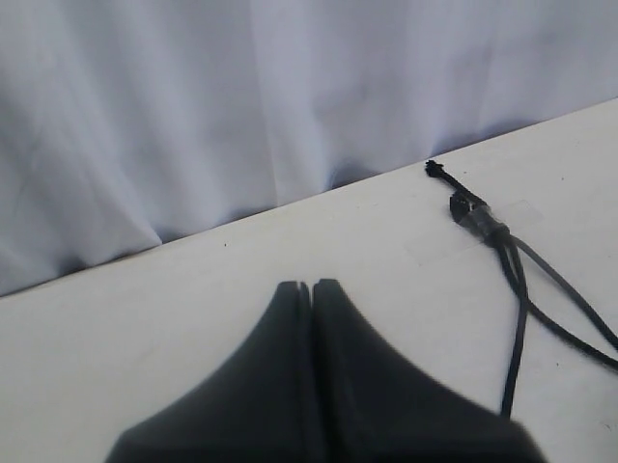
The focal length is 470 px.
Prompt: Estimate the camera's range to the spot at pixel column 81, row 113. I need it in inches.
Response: 15.1 inches

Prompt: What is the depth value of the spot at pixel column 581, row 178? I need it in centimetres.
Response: 52.5 centimetres

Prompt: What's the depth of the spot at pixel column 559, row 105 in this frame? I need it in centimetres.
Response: 59.8 centimetres

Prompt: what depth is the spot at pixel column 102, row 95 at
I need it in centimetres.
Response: 39.5 centimetres

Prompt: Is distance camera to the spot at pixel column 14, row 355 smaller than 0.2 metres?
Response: no

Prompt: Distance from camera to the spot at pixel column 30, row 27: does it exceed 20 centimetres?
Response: yes

